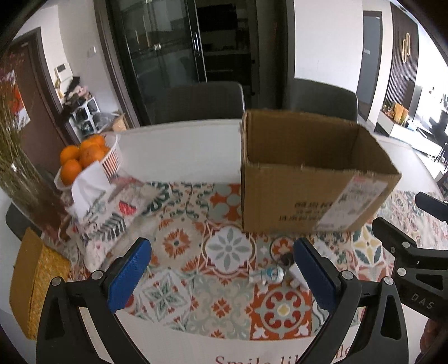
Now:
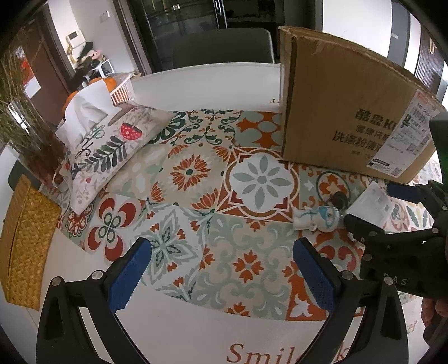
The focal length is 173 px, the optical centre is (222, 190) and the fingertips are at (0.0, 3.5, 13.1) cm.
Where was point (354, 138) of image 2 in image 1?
[296, 217]
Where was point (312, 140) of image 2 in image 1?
[263, 221]
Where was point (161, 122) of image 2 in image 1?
[150, 197]
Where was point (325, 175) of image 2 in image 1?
[277, 239]
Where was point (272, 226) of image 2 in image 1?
[236, 281]
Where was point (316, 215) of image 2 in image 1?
[264, 274]
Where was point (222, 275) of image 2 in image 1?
[205, 314]
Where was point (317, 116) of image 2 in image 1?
[264, 210]
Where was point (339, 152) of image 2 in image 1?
[287, 225]
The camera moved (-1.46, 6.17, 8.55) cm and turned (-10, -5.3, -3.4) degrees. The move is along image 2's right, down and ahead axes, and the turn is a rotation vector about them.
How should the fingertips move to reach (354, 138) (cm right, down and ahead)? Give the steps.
In image 1: (296, 217)
Lens distortion: too large to triangulate
Depth: about 13.8 cm
Right of the camera: about 14.2 cm
Down from the camera: about -5.6 cm
Offset = (right, down, depth) - fingertips = (14.2, -5.6, 13.8) - (0.0, 3.5, 13.1) = (14.2, -9.1, 0.7) cm
Is that point where the fingertips would close? no
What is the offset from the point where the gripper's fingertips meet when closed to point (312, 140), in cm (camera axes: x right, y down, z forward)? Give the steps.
In image 1: (263, 221)
Lens distortion: too large to triangulate
Depth: about 16.3 cm
Right of the camera: about 9.8 cm
Down from the camera: about -5.5 cm
Offset = (right, down, depth) - fingertips = (9.8, -5.5, 16.3) - (0.0, 3.5, 13.1) = (9.8, -9.0, 3.2) cm
Is that point where the fingertips would close? no
